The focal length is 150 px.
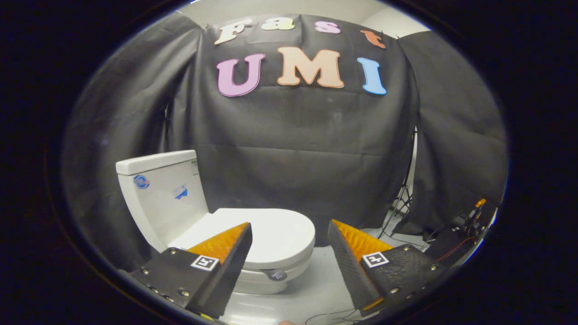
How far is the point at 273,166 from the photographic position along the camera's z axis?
768mm

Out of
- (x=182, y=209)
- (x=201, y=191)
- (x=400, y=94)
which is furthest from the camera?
(x=400, y=94)

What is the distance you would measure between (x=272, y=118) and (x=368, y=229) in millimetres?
1107

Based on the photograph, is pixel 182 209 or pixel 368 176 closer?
pixel 182 209

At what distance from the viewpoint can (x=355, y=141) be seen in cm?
71.4

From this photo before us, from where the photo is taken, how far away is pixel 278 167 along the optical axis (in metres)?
0.766

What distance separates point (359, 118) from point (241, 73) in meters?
0.724

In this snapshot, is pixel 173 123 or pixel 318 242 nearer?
pixel 173 123

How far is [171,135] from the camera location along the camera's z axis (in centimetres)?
67.0

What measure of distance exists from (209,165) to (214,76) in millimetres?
646

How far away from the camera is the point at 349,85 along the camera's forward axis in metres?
0.676

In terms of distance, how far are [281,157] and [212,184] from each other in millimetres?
461

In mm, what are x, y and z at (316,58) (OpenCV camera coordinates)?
(149, -673, 645)

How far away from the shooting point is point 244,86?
28.38 inches

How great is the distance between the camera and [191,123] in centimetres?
75.5

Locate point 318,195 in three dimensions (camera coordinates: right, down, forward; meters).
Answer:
(0.155, 0.201, 0.777)

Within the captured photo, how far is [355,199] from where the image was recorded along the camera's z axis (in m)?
0.777
